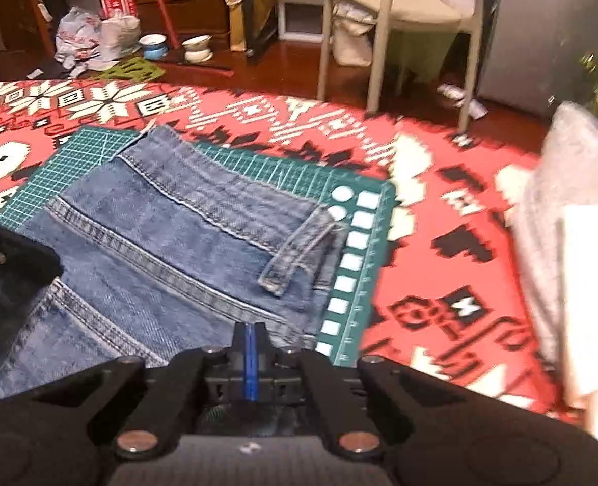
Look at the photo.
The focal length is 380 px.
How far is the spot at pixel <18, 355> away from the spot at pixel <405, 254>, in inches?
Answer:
My estimate is 9 inches.
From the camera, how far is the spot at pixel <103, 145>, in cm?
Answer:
30 centimeters from the camera.
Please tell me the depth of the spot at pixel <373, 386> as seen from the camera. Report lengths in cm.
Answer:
That's 8 centimeters.
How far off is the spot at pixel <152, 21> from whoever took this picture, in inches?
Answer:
Around 58 inches.
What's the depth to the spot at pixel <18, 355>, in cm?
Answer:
Roughly 16 centimeters from the viewpoint.
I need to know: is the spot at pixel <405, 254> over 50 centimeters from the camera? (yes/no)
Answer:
no
